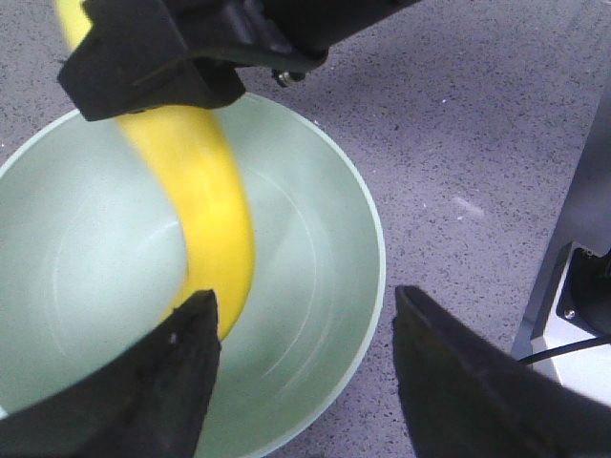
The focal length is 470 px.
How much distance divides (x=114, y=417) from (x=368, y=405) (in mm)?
258

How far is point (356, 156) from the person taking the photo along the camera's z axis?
37.8 cm

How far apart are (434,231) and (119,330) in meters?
0.228

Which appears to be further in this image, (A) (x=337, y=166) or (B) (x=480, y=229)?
(B) (x=480, y=229)

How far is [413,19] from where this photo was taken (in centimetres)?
45.9

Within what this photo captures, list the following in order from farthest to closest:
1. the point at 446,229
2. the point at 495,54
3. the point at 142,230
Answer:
the point at 495,54 → the point at 446,229 → the point at 142,230

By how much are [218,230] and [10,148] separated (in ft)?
0.692

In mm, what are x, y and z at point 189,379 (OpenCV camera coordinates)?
(-21, 30, 84)

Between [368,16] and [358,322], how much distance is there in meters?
0.137

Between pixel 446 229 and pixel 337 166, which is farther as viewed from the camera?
pixel 446 229

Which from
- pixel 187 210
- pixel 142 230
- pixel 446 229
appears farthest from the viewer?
pixel 446 229

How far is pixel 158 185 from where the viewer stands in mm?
299

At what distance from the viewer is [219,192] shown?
213 millimetres

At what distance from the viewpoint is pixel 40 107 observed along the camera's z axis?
355 mm

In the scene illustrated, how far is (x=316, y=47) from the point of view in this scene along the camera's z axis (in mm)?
160

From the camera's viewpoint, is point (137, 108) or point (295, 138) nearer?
point (137, 108)

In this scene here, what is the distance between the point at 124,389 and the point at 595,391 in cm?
49.8

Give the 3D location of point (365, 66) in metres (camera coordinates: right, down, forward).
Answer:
(0.053, -0.129, 0.423)

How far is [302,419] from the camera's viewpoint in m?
0.191

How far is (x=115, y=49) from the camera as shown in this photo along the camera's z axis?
0.476 feet

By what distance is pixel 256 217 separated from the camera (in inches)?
12.21

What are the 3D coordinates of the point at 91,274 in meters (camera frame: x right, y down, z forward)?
(-0.124, 0.037, 0.274)

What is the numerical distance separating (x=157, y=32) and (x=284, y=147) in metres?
0.152
